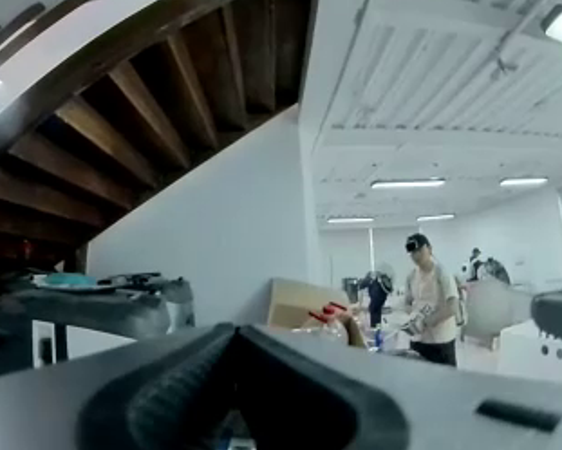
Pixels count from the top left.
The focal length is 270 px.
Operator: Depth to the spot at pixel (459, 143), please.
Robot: Approximately 3.01 m.
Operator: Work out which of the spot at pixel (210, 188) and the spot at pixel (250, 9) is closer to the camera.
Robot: The spot at pixel (250, 9).
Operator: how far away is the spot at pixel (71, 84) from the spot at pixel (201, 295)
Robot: Approximately 1.59 m.
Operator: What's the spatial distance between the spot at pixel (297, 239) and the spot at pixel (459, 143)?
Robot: Approximately 2.50 m.
